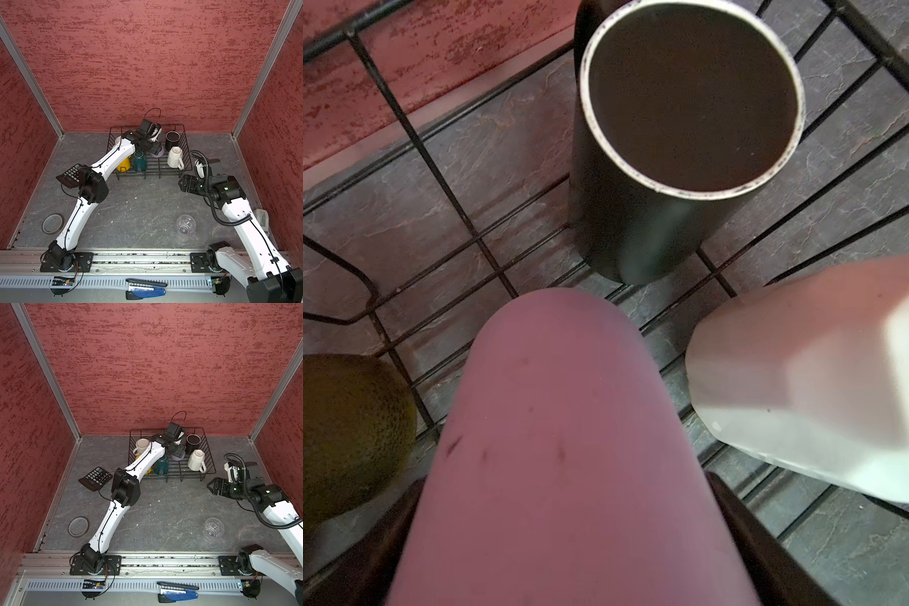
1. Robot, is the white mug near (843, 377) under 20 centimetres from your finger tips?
Yes
